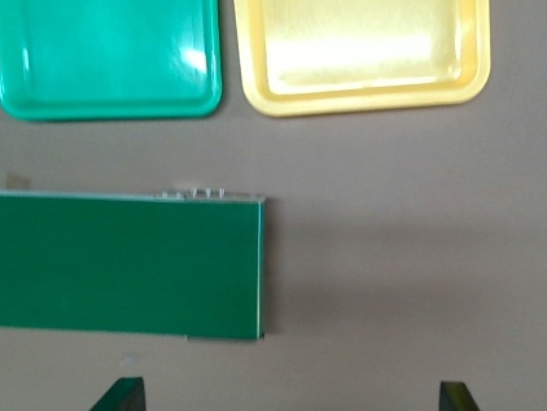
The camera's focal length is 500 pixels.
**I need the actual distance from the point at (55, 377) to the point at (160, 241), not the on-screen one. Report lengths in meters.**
0.27 m.

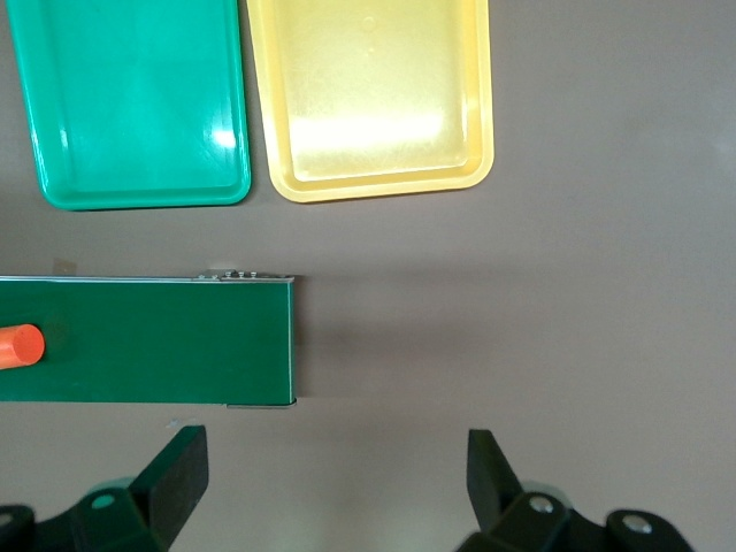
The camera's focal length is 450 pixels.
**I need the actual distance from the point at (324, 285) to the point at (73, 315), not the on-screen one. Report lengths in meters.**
0.29 m.

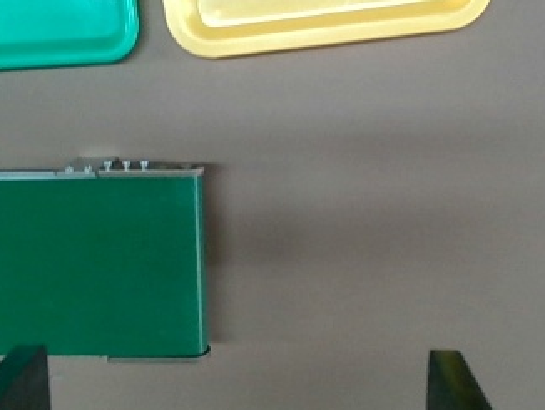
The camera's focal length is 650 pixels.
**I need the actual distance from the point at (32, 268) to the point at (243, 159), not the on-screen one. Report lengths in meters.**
0.19 m.

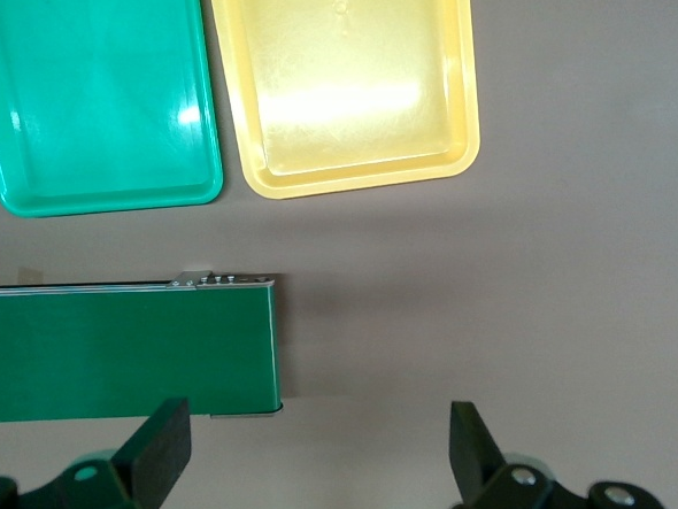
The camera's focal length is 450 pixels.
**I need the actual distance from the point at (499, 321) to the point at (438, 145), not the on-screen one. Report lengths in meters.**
0.23 m.

